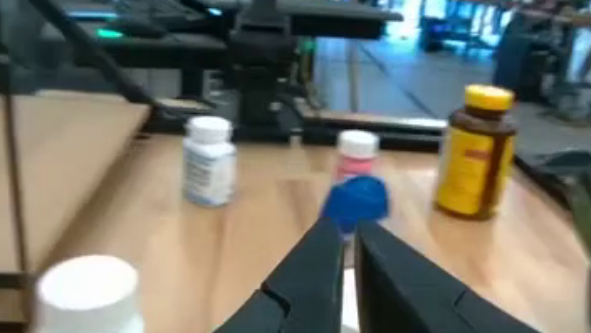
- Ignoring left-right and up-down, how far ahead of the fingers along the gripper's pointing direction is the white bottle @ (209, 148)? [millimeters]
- 405 millimeters
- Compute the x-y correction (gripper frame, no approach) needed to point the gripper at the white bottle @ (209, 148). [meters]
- 0.10 meters left and 0.13 meters down
